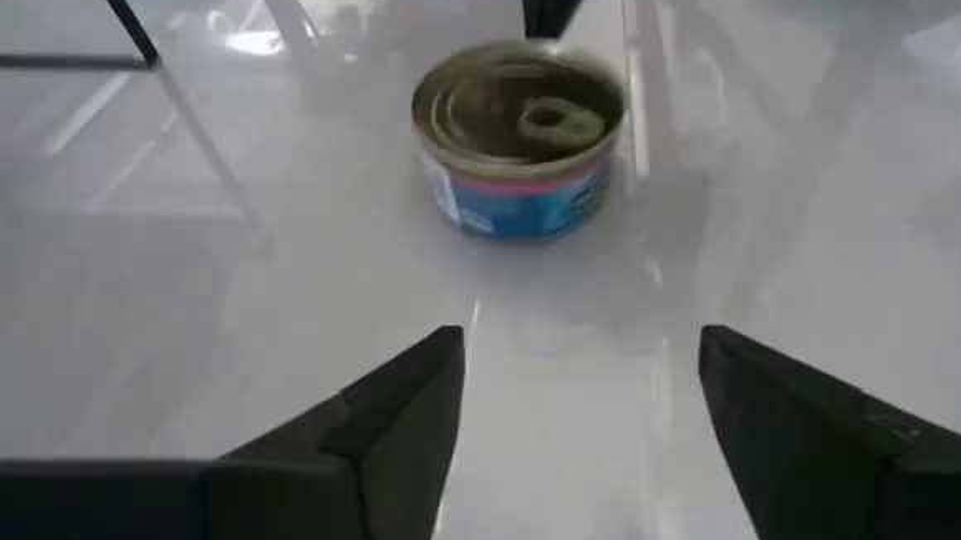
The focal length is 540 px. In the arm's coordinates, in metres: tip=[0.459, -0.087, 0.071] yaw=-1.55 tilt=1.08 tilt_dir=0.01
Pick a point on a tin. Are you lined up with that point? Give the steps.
Tin: pixel (517, 133)
Where the gripper would land if lowered straight down: (567, 477)
Gap right in the image ~ -0.017 m
Gap up in the image ~ 0.109 m
Image right, in the arm's axes = (cos(yaw), sin(yaw)) = (cos(-1.55), sin(-1.55)) = (0.021, -1.000)
Image up, in the arm's axes = (-sin(yaw), cos(yaw)) = (1.000, 0.021)
Move = gap right * image right + gap up * image up = -0.017 * (0.021, -1.000) + 0.109 * (1.000, 0.021) = (0.109, 0.019) m
Goal = tip + move = (0.459, -0.087) + (0.109, 0.019) = (0.568, -0.068) m
Distance to move = sqrt(0.109**2 + 0.019**2) = 0.111 m
Lined up (within 0.02 m)? 0.111 >= 0.02, so no
